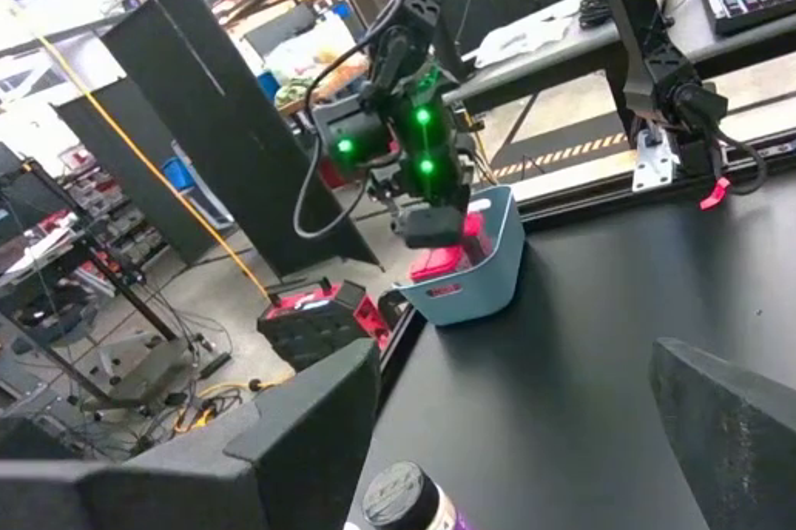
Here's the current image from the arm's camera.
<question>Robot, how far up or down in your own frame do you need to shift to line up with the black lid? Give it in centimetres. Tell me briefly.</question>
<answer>Roughly 17.6 centimetres down.</answer>
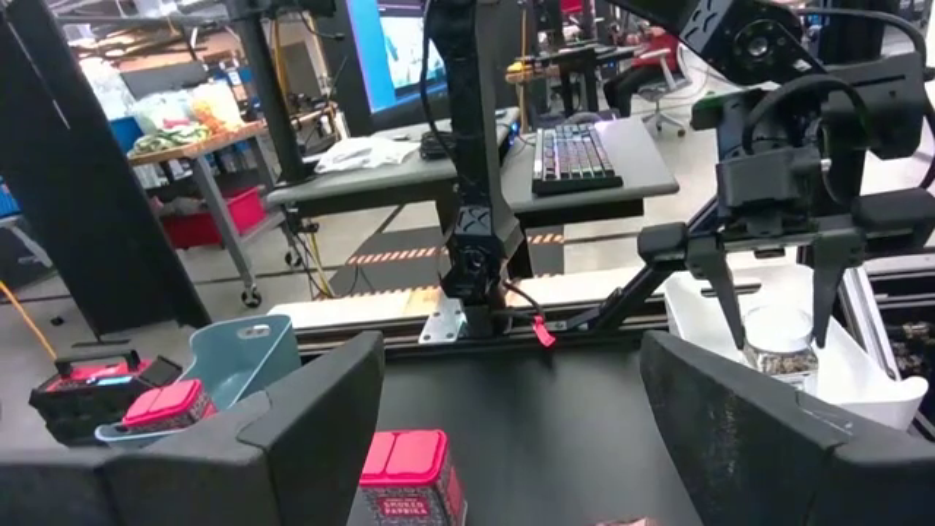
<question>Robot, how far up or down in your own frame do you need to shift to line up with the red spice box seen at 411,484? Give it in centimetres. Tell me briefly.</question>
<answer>Roughly 19.3 centimetres down.</answer>
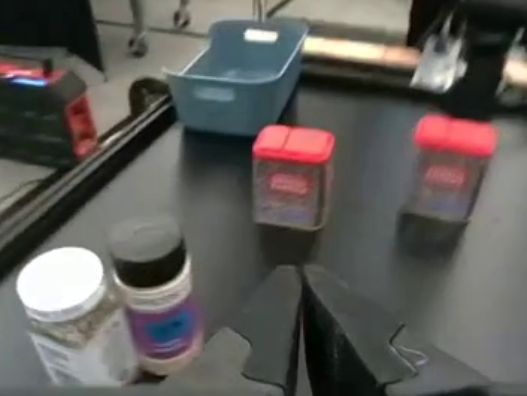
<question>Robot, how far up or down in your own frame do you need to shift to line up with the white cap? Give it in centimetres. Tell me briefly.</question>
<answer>Roughly 7.6 centimetres down.</answer>
